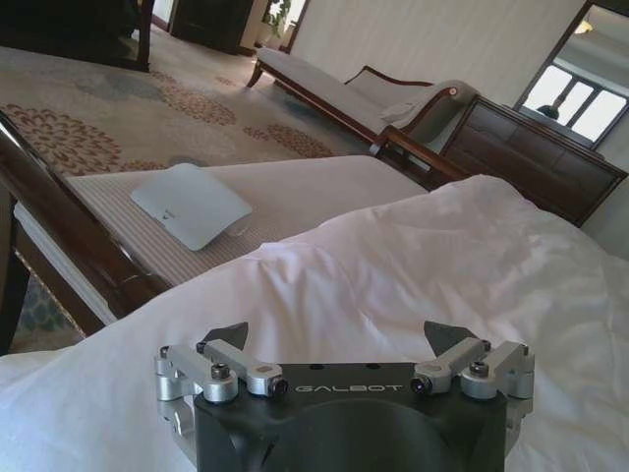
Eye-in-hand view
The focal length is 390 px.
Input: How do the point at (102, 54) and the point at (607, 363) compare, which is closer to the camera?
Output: The point at (607, 363)
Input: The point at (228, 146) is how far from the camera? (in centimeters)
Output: ~229 cm
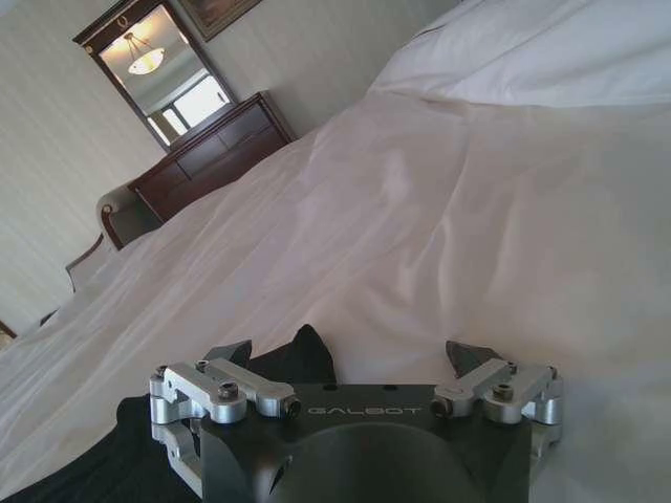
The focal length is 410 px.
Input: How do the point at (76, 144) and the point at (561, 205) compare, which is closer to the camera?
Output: The point at (561, 205)
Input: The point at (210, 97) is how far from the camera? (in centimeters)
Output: ~311 cm
